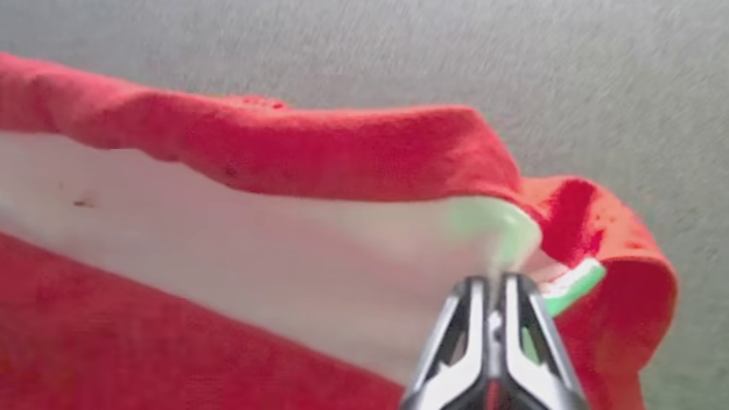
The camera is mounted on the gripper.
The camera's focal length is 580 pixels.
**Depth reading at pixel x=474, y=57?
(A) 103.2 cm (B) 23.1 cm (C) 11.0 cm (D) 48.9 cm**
(B) 23.1 cm

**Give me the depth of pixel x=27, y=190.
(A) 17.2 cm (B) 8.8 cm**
(A) 17.2 cm

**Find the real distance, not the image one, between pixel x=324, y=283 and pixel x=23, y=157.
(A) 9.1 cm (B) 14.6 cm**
(A) 9.1 cm

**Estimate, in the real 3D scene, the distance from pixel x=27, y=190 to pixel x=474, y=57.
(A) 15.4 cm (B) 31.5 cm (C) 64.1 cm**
(A) 15.4 cm

